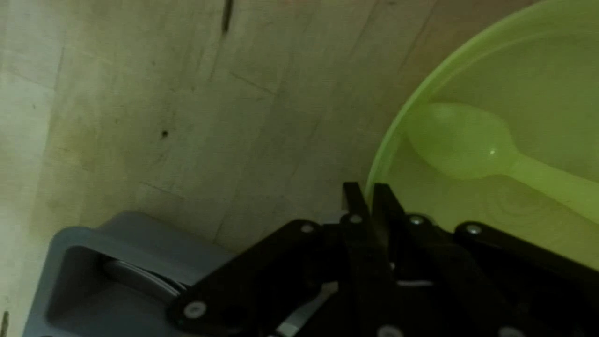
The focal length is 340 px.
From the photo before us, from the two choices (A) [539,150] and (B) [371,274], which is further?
(A) [539,150]

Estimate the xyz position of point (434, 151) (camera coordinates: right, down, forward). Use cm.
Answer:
(6.5, -0.9, 17.0)

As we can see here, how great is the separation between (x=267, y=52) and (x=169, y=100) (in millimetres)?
52

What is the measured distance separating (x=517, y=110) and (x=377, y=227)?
8.7 cm

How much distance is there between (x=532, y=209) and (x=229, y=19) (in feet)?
0.601

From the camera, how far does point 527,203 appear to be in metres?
0.186

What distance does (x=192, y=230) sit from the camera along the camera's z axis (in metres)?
0.191

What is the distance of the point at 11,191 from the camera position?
0.179 metres

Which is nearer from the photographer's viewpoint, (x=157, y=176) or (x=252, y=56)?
(x=252, y=56)

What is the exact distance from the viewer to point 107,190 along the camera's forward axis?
18.0cm

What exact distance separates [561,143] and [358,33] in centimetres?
11.5

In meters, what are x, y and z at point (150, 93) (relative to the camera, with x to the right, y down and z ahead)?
(-0.071, -0.036, 0.161)

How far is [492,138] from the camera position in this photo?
0.549 feet

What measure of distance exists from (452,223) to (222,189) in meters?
0.127

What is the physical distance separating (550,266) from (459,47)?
0.100m

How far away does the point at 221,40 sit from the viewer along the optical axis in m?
0.152

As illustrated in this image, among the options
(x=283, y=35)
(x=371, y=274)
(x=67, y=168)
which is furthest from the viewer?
(x=67, y=168)

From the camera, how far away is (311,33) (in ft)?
0.498

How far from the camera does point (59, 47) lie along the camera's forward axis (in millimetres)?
152

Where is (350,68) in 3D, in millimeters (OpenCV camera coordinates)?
(22, -47, 158)

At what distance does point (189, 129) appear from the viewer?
0.551ft

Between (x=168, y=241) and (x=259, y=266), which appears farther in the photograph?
(x=168, y=241)

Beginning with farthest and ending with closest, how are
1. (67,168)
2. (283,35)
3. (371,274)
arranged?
(67,168)
(283,35)
(371,274)
